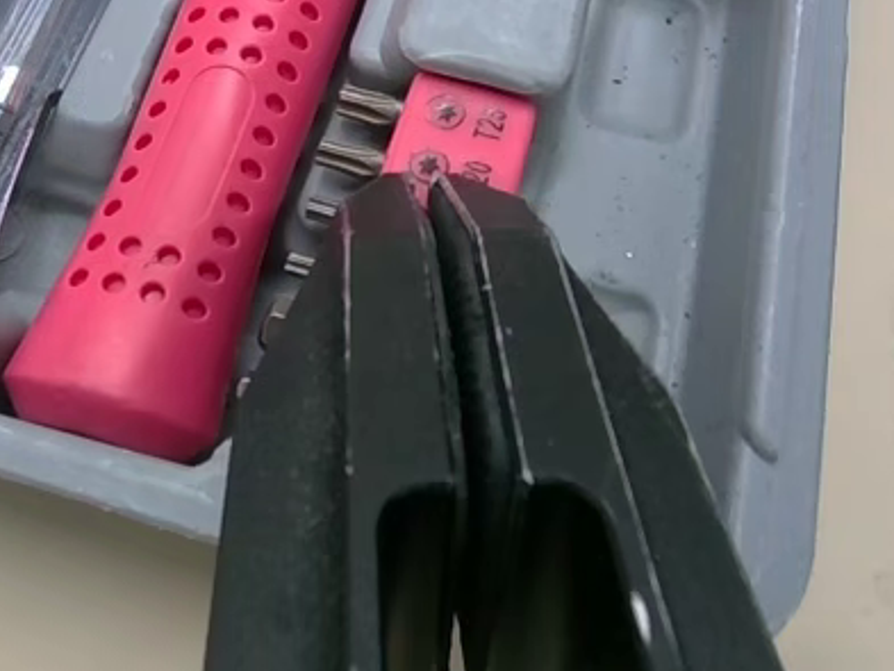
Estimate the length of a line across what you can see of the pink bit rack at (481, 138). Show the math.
Real span ~ 1.6 cm
Edge pixels: (397, 120), (528, 149)
Span in the image = sqrt((528 - 397)**2 + (149 - 120)**2) = 134 px
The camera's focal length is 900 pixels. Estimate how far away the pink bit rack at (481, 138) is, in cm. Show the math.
Depth = focal length * real span / span in the image = 900 * 1.6 / 134 = 10.7 cm
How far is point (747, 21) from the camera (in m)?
0.121
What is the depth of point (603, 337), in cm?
6.8
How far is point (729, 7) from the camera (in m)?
0.129
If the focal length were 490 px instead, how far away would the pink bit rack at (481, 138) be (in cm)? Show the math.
Depth = focal length * real span / span in the image = 490 * 1.6 / 134 = 5.9 cm
